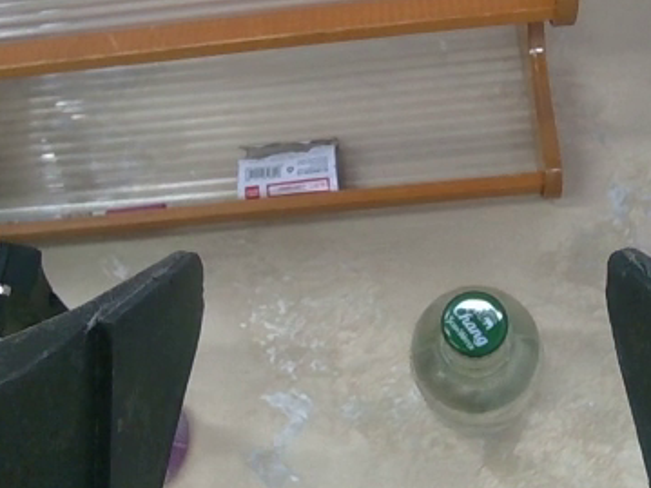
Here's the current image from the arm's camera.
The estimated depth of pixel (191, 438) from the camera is 467 mm.
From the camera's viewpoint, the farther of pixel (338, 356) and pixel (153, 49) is pixel (338, 356).
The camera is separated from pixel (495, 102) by 499 mm.
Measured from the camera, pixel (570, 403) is 425 mm away.
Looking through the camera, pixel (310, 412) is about 456 mm away.
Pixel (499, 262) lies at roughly 462 mm from the camera.
